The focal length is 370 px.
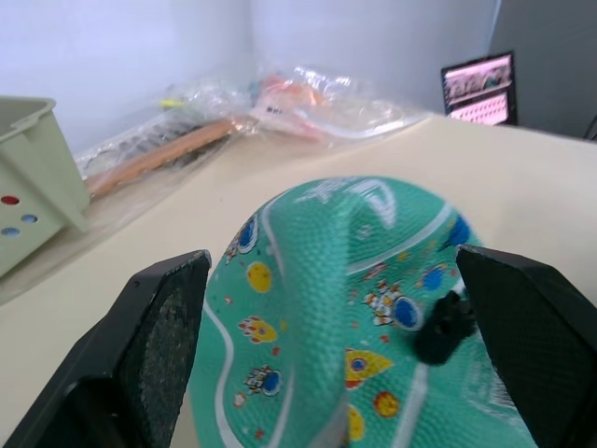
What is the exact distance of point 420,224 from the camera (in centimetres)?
16.2

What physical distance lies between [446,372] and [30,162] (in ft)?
1.102

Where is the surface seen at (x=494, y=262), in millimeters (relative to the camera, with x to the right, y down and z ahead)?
(46, 9, 85)

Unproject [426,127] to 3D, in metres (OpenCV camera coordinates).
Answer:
(0.200, -0.151, 0.565)

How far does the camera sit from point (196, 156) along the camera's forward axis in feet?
1.588

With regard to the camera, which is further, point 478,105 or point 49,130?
point 478,105

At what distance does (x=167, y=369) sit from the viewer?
0.234 ft

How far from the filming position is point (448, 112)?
0.943m

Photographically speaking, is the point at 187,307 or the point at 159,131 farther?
the point at 159,131

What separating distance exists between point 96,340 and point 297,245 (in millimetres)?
63

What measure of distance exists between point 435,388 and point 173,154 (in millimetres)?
416

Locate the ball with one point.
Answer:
(326, 307)

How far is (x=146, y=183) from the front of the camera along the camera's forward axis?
1.437ft

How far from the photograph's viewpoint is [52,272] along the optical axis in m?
0.329

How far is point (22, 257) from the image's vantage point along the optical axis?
315 millimetres

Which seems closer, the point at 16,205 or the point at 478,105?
the point at 16,205

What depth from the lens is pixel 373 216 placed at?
5.17 inches
